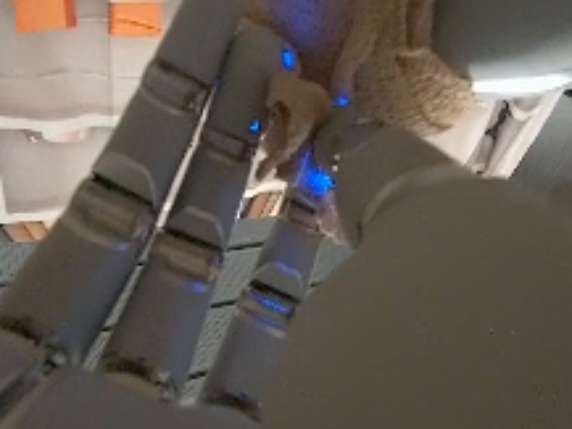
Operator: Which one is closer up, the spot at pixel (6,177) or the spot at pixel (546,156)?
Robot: spot at pixel (6,177)
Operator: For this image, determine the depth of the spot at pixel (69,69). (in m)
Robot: 0.692
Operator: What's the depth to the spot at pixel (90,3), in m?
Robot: 0.657
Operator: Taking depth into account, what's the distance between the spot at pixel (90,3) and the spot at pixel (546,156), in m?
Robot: 1.872
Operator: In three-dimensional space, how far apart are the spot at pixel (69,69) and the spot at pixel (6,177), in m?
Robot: 0.166
